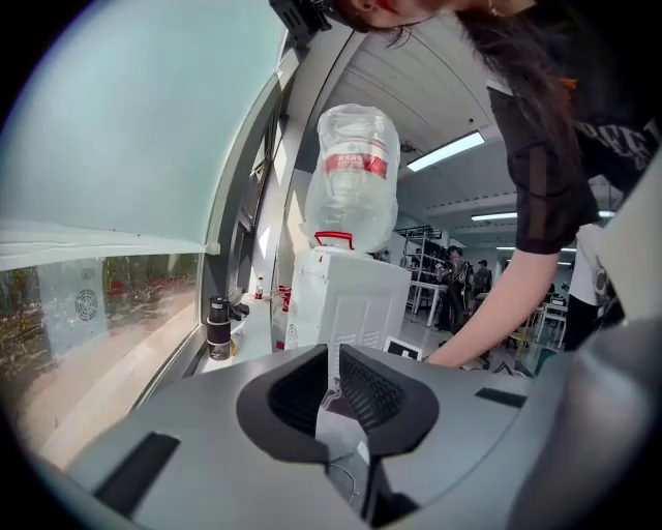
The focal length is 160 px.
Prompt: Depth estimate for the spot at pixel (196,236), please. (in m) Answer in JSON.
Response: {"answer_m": 0.527}

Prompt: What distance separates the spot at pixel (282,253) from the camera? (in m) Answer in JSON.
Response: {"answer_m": 1.655}

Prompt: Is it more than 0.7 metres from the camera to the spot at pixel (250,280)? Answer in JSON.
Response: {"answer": true}

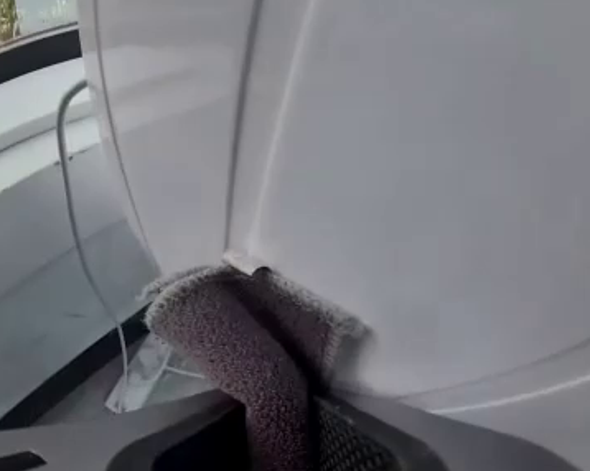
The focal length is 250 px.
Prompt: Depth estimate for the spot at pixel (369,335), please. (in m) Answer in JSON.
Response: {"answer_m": 0.073}

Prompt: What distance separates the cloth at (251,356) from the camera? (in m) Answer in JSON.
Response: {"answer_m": 0.085}

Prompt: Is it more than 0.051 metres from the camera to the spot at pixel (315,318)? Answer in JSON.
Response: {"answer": true}

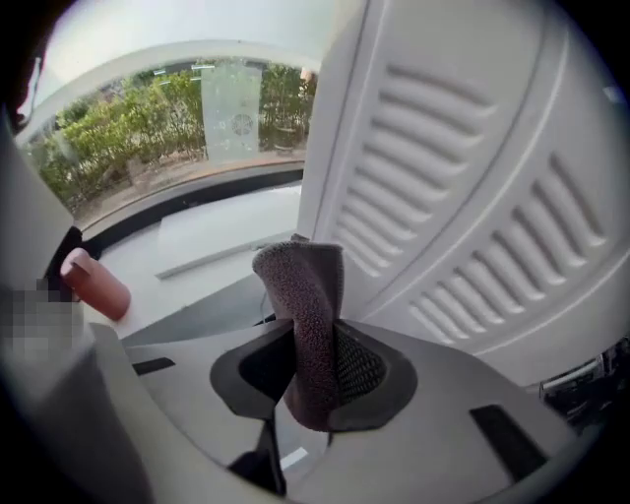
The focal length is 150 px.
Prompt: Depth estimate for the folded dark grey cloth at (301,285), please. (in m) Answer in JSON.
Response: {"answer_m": 0.093}

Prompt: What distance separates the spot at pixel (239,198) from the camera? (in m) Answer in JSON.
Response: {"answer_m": 0.410}

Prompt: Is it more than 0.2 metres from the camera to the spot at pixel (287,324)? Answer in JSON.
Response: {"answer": false}

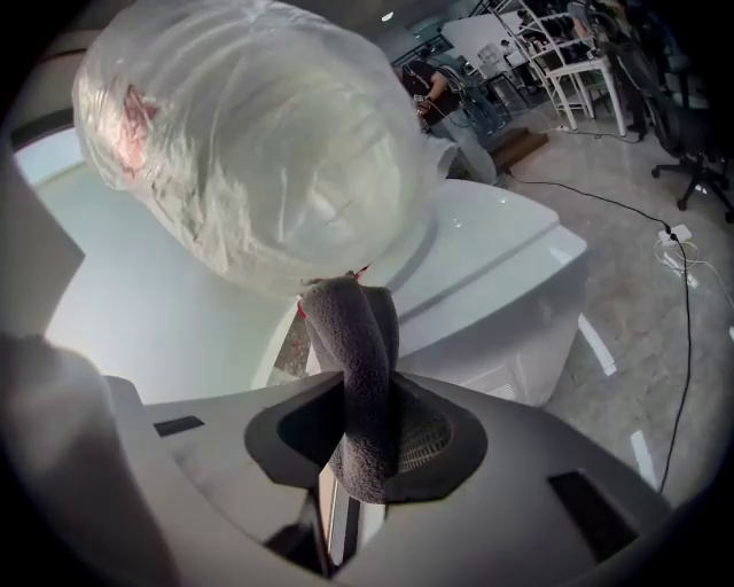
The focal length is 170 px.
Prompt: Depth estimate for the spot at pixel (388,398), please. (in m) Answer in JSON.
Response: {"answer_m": 0.091}

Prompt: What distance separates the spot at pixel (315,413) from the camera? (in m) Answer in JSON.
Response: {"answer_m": 0.070}

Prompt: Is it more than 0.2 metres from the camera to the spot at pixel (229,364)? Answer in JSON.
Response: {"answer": true}

